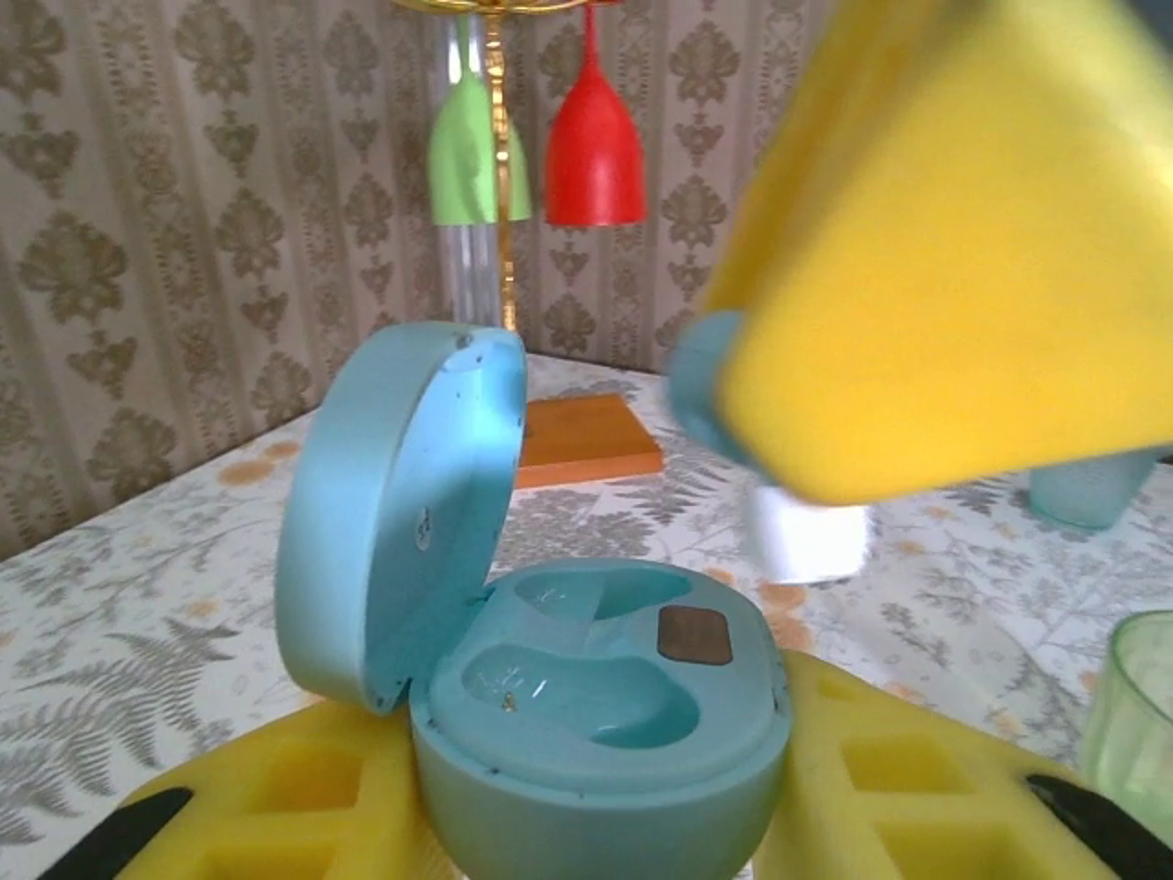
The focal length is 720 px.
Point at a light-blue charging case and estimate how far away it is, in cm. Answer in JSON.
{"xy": [596, 701], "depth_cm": 7.3}
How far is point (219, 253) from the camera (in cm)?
55.4
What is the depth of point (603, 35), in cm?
69.1
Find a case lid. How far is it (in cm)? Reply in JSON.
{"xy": [352, 572], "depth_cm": 5.7}
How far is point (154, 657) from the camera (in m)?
0.366
